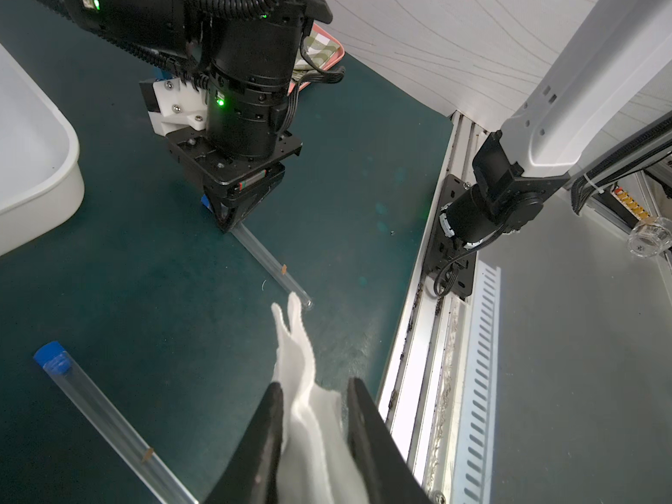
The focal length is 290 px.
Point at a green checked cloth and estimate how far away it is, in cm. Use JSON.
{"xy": [321, 48], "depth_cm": 52.4}
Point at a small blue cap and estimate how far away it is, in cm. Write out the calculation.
Pixel: (51, 355)
Edges: (42, 346), (66, 371)
Apparent size = sqrt((66 - 42)^2 + (371 - 346)^2) = 35 px
Actual size ≈ 2.4 cm
Distance from the camera = focal length * actual size / apparent size = 290 * 2.4 / 35 = 19.9 cm
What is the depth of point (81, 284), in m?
0.24
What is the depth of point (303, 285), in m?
0.31
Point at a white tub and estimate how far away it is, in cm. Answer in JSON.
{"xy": [14, 136], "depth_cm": 28.2}
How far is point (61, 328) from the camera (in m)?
0.23
